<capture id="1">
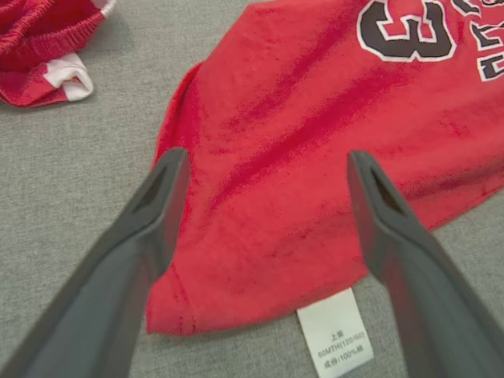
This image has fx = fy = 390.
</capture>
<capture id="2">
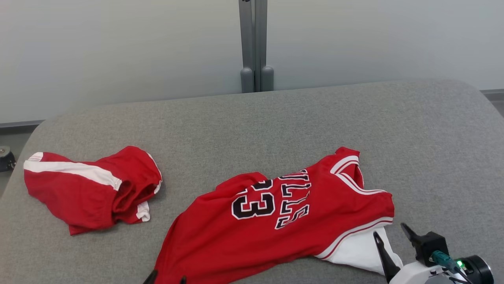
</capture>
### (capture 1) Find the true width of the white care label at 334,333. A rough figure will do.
3 centimeters

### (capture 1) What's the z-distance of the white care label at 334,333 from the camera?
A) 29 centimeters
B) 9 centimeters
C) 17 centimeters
C) 17 centimeters

